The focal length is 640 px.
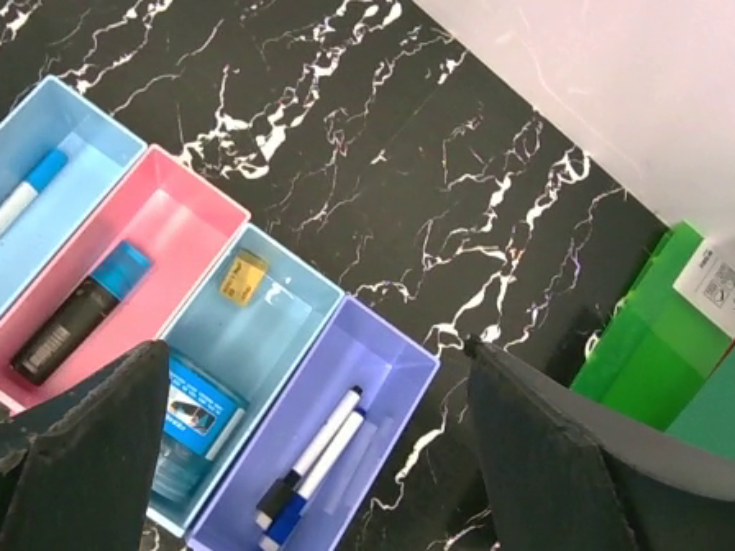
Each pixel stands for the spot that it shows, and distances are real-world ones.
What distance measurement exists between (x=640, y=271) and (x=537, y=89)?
173mm

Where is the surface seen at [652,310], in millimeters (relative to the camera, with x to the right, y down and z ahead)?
(229, 29, 536)

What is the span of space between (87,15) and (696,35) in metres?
0.415

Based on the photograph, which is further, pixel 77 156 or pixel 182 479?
pixel 77 156

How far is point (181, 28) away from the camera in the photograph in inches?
18.65

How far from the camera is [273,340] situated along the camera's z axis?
1.449ft

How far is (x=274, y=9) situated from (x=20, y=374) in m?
0.328

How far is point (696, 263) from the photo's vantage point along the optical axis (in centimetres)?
54.9

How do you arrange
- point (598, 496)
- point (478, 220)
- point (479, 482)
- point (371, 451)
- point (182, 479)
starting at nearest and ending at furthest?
point (598, 496) → point (182, 479) → point (371, 451) → point (479, 482) → point (478, 220)

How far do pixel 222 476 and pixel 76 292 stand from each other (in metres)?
0.152

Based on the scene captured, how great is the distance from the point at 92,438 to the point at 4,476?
27 millimetres

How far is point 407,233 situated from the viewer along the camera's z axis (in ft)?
1.623

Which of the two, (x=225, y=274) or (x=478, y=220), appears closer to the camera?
(x=225, y=274)

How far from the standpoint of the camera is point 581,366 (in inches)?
20.26

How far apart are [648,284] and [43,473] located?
53.2cm

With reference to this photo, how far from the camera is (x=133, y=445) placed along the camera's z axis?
0.394ft

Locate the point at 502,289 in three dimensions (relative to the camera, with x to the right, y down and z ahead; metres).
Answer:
(0.104, 0.011, 0.509)

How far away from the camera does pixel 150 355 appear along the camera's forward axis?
0.439ft

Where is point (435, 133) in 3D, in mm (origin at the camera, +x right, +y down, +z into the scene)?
(54, -114, 520)

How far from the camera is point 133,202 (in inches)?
16.10

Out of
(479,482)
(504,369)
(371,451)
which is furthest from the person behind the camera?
(479,482)

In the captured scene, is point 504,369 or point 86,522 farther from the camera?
point 504,369

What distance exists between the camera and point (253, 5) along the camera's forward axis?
1.625ft
